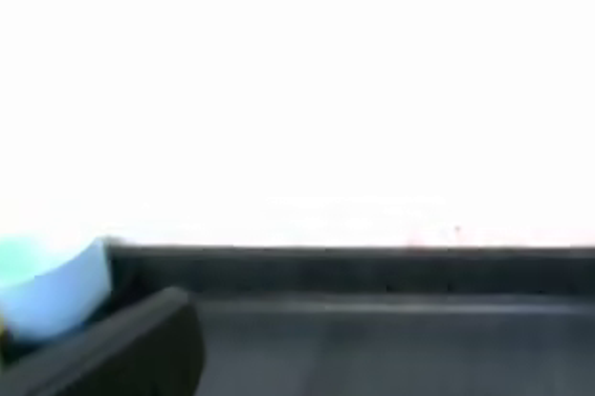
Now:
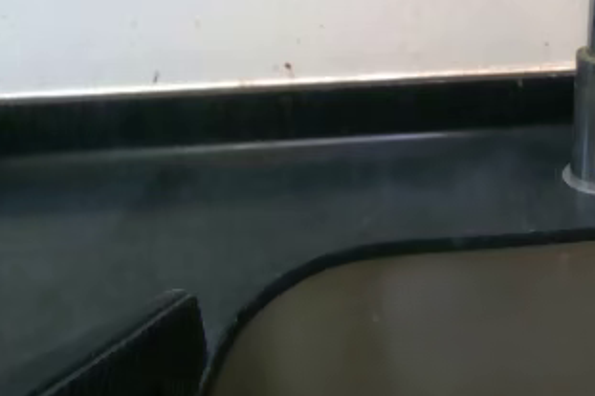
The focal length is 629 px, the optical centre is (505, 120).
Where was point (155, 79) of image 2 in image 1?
[331, 232]
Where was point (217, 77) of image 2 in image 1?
[388, 233]
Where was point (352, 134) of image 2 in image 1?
[519, 298]
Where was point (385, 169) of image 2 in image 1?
[557, 353]
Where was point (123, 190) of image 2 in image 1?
[301, 352]
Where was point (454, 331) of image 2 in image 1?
out of view
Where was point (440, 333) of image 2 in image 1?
out of view
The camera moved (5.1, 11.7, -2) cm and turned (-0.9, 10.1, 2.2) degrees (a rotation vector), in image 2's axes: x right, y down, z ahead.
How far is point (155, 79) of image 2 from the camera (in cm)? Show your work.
Same point in image 1: (331, 232)
Lens distortion: small
Without the rotation = (331, 232) rotated by (0.9, -10.1, -2.2) degrees = (210, 238)
Shift in y = 238 − 79 = 159 px
Pixels from centre = 238 − 120 = 118 px
Depth = (focal length × move down − pixels from centre × move ahead) / shift = (629 × 11.7 − 118 × (-2)) / 159 = (7359.3 − (-236)) / 159 = 7595.3 / 159 = 47.8 cm
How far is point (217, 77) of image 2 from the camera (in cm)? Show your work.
Same point in image 1: (388, 233)
Lens distortion: small
Without the rotation = (388, 233) rotated by (0.9, -10.1, -2.2) degrees = (273, 235)
Shift in y = 235 − 77 = 158 px
Pixels from centre = 235 − 120 = 115 px
Depth = (focal length × move down − pixels from centre × move ahead) / shift = (629 × 11.7 − 115 × (-2)) / 158 = (7359.3 − (-230)) / 158 = 7589.3 / 158 = 48.0 cm
